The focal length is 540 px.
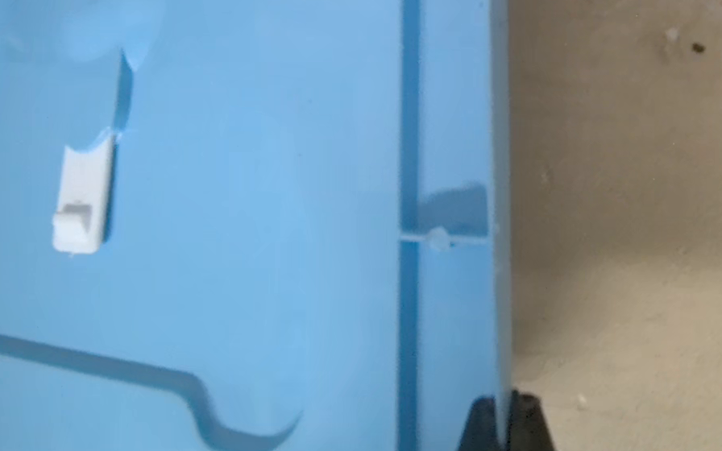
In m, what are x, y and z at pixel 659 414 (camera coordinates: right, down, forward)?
(0.079, 0.048, 0.139)

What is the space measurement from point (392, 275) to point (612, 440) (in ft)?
0.267

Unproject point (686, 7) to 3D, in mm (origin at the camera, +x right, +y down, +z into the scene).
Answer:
(87, -55, 126)

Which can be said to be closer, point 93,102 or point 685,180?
point 685,180

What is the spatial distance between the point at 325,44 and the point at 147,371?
8.7 cm

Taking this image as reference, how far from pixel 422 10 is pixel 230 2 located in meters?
0.055

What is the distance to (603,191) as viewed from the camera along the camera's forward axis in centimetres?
14.0

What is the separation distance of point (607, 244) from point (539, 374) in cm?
3.9

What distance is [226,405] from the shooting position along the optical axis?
0.142 m

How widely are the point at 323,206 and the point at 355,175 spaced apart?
0.010m

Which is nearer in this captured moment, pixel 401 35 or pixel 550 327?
pixel 401 35

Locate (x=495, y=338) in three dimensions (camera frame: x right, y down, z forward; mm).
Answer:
(22, 17, 91)

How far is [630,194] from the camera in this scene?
137 millimetres

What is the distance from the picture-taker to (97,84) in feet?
0.558

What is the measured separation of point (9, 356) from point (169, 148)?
0.077 meters

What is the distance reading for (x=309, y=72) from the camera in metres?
0.126

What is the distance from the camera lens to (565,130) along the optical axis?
0.469 feet

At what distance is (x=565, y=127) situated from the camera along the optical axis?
0.468ft

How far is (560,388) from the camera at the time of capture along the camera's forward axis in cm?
15.0

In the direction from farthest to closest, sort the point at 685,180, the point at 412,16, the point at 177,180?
the point at 177,180 → the point at 685,180 → the point at 412,16

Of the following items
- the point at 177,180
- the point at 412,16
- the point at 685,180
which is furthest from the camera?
the point at 177,180

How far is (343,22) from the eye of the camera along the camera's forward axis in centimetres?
12.0
